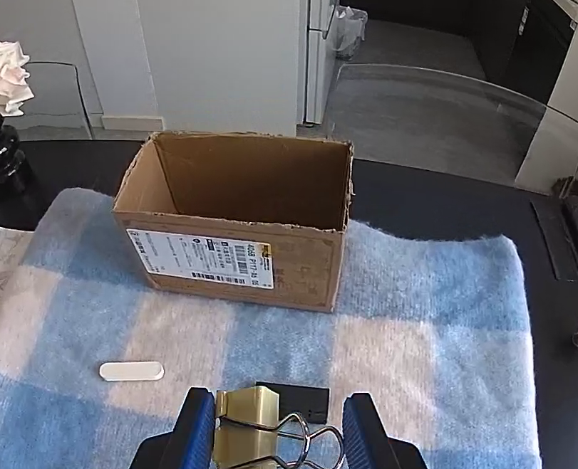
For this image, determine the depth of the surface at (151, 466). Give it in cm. 7.8cm
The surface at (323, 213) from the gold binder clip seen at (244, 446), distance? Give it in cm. 36.3cm
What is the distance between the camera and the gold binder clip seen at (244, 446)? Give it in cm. 11.2cm
